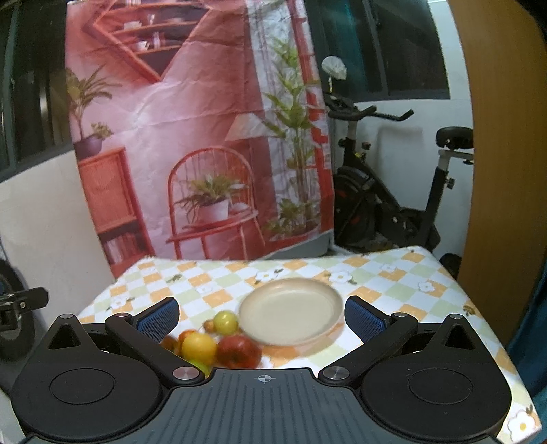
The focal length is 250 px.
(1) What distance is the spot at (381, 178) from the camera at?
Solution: 1510 millimeters, roughly.
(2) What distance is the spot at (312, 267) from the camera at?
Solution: 623 millimeters, roughly.
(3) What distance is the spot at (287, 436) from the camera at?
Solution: 38 millimeters, roughly.
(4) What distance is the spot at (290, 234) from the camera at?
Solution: 1370 millimeters, roughly.
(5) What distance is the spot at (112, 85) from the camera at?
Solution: 732 millimeters, roughly.
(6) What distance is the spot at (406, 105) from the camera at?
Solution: 1144 millimeters, roughly.
